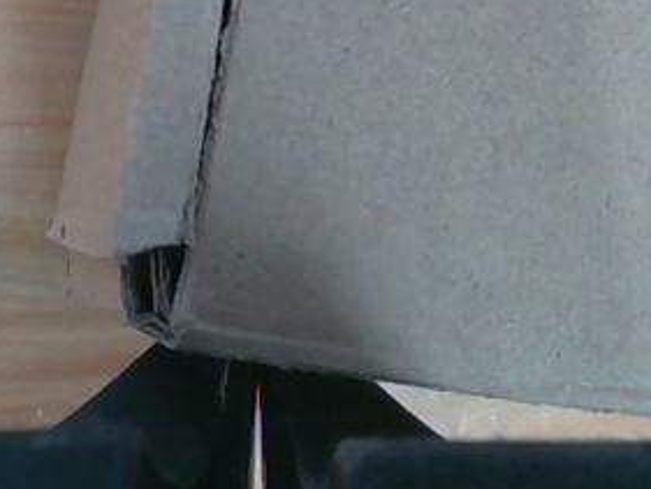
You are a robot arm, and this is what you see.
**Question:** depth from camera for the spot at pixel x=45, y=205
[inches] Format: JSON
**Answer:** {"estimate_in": 5.5}

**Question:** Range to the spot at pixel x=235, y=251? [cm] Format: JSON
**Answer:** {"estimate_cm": 10.4}

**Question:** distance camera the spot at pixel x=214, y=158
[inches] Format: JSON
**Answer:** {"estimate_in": 4.1}

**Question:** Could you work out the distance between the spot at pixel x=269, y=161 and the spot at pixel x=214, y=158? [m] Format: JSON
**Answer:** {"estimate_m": 0.007}

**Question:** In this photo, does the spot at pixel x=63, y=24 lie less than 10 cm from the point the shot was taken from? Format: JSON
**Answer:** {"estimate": false}

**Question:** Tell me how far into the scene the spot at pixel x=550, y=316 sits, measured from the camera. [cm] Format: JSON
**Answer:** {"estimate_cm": 11.9}

